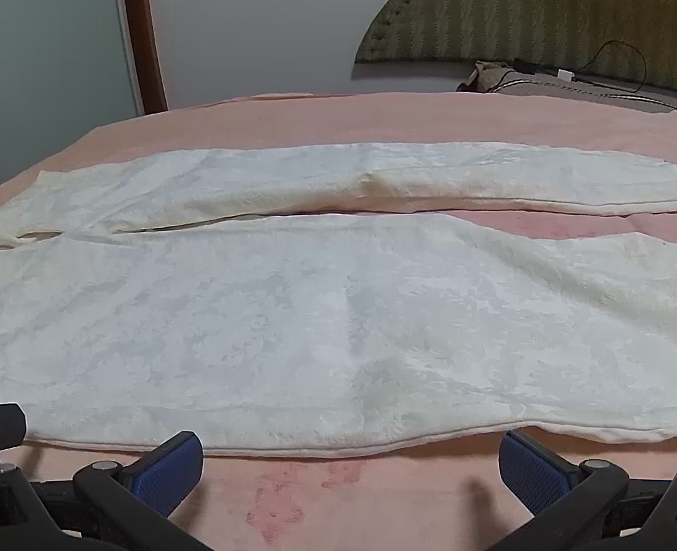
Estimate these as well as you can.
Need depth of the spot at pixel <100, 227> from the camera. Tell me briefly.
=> The range from the camera to the spot at pixel <100, 227> is 35 cm.
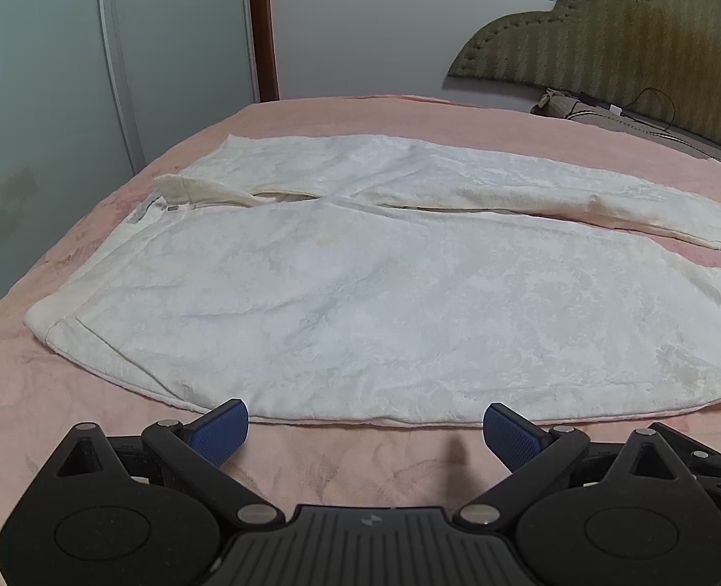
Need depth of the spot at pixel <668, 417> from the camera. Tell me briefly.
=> The range from the camera to the spot at pixel <668, 417> is 17 cm.
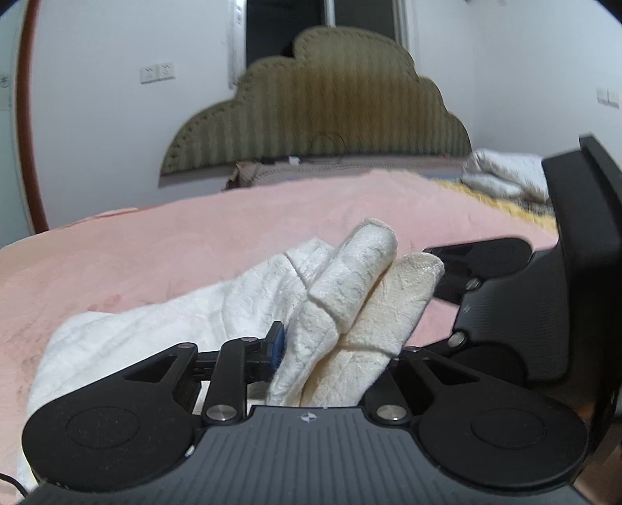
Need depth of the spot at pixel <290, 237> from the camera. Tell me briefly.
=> The range from the camera to the spot at pixel <290, 237> is 46 cm.
